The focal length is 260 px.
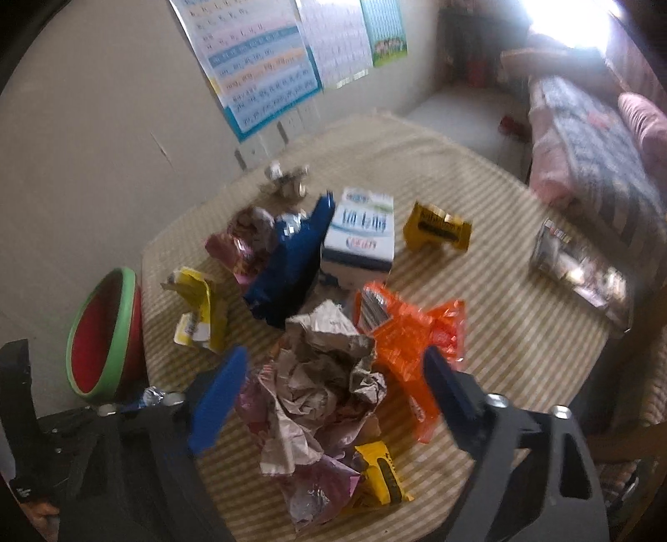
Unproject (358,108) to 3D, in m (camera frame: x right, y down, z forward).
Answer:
(0.105, -0.759, 0.936)

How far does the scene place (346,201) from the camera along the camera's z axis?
0.737 feet

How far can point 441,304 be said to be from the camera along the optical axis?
215 millimetres

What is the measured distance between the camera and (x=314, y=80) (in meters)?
0.693

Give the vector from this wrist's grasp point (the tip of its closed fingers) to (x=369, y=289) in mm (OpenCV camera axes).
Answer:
(20, -32, 25)

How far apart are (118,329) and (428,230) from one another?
15.31 inches

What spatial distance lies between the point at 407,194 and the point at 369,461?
281 mm

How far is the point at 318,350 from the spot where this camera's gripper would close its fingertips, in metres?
0.014

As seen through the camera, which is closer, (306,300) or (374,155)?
(306,300)

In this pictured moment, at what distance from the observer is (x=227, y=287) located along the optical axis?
0.921ft

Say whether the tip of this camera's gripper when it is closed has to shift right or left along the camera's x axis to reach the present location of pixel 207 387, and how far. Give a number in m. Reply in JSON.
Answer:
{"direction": "left", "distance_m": 0.044}

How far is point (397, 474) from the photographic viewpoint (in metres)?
0.151

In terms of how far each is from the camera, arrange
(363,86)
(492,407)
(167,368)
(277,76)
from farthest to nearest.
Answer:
1. (363,86)
2. (277,76)
3. (167,368)
4. (492,407)

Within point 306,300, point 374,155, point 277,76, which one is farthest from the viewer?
point 277,76

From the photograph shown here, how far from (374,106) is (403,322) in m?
1.228

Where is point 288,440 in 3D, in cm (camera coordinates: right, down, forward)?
(-2.3, 7.9, 10.8)

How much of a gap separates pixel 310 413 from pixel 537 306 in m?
0.221

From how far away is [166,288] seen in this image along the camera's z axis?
0.261m

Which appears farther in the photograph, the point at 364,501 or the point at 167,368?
the point at 167,368

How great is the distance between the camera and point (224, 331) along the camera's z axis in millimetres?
245

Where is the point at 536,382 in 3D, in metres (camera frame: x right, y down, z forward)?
(0.172, 0.086, 0.154)

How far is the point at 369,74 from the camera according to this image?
866mm

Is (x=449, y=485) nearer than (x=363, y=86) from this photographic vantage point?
Yes

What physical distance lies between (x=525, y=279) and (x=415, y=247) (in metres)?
0.121

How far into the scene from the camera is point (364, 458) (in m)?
0.133

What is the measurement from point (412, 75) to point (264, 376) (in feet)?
5.567

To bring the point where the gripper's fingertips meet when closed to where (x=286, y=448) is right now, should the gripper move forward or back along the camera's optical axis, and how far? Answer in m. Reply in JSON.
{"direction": "back", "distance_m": 0.023}
